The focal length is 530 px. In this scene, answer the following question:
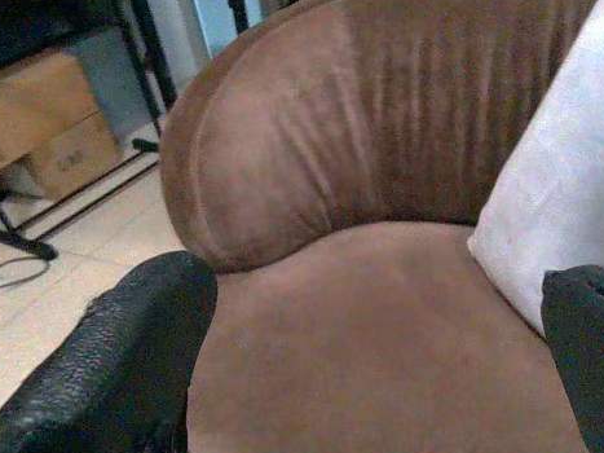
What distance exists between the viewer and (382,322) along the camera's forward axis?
2.100 ft

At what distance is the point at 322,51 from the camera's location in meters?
0.792

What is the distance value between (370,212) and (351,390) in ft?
1.186

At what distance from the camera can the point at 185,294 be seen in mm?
87

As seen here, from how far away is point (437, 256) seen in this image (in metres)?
0.747

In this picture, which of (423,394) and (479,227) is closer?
(423,394)

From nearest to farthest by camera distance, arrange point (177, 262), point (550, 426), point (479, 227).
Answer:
point (177, 262)
point (550, 426)
point (479, 227)

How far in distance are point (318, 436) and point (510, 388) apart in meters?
0.205

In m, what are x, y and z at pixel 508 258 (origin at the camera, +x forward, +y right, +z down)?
(0.590, 0.238, 0.036)

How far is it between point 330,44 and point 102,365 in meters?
0.785

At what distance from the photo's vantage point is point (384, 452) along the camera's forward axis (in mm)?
507

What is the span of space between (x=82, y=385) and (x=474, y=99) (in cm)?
75.8

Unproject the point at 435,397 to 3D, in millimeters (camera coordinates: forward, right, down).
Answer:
(538, 140, 179)

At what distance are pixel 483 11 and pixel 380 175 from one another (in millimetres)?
273

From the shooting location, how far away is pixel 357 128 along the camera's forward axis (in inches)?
31.76

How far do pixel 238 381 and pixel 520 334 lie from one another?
0.332 meters

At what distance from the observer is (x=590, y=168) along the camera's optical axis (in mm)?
497

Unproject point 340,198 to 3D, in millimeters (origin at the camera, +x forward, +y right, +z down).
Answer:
(840, 64, -44)

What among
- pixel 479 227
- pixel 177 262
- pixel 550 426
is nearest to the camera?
pixel 177 262

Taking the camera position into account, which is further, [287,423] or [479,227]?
[479,227]

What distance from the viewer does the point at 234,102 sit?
2.485 feet

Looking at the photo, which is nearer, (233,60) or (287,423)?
(287,423)

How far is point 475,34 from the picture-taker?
2.401 feet
